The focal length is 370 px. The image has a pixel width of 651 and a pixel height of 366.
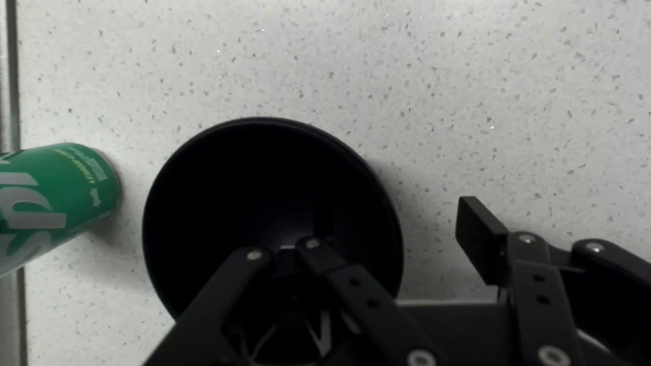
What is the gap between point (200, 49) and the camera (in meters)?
0.222

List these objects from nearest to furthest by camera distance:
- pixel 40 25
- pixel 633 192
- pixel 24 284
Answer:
pixel 633 192 < pixel 40 25 < pixel 24 284

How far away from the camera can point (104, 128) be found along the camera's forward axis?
9.44 inches

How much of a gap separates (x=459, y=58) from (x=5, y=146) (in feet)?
0.955

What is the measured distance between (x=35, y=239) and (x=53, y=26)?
14.1 cm

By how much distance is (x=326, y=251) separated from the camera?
119 millimetres

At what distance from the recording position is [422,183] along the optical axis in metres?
0.217

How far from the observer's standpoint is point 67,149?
0.220m

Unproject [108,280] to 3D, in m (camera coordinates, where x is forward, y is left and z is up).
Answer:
(0.259, 0.153, -0.068)

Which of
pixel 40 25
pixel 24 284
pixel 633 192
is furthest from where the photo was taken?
pixel 24 284

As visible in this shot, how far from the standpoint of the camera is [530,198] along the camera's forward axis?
0.210 metres

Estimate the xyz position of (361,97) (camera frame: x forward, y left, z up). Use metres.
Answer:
(0.214, -0.019, 0.049)

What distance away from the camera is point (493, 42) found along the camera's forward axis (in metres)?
0.198

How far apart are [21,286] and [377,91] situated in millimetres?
285

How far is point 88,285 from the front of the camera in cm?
26.2

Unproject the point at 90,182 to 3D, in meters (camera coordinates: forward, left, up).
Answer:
(0.213, 0.135, 0.001)

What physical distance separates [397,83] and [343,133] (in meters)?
0.042

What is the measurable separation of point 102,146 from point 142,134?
0.029 metres

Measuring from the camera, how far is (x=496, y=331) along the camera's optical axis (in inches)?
3.47

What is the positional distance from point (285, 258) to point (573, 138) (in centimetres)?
17.2

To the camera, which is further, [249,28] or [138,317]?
[138,317]

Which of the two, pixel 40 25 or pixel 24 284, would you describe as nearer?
pixel 40 25

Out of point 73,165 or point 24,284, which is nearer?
point 73,165
